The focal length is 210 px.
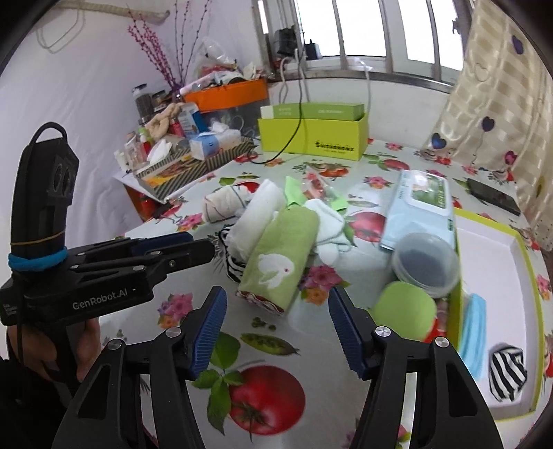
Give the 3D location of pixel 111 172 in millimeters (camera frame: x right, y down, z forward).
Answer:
(-848, -321, 823)

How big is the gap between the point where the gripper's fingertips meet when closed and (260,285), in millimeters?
67

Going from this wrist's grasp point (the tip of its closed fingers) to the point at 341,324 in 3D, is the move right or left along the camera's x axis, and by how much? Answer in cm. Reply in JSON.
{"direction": "right", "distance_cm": 3.1}

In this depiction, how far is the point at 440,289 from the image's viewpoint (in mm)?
131

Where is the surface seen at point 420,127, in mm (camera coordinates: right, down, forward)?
(404, -300, 437)

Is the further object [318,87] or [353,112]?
[318,87]

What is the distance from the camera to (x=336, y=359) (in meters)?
0.160

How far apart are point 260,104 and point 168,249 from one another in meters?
0.723

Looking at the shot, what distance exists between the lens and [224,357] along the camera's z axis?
17.5 cm

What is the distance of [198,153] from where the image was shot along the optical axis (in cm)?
56.6

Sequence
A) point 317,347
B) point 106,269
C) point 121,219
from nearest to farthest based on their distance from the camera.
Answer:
point 106,269, point 317,347, point 121,219

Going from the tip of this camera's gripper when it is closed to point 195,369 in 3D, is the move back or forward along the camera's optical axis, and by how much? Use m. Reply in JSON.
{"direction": "back", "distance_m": 0.066}

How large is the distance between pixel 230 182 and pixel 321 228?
11.22 inches

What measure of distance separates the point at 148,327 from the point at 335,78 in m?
0.734

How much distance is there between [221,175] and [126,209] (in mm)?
845

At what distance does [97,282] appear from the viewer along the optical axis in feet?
0.244

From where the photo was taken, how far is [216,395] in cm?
14.5

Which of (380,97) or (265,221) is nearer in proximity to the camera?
(265,221)

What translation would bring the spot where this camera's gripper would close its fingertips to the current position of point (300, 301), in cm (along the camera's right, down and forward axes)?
(2.5, 3.2, 8.4)

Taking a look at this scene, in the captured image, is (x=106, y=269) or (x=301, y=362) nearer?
(x=106, y=269)

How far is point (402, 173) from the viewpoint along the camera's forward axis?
10.48 inches

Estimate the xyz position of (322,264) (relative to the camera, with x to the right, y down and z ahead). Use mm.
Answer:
(55, 35, 245)

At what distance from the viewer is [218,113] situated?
63.0cm

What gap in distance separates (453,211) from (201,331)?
28.4cm

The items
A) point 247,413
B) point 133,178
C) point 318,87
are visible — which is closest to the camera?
point 247,413

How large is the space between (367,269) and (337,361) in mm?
114

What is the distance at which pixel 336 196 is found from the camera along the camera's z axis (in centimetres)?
34.0
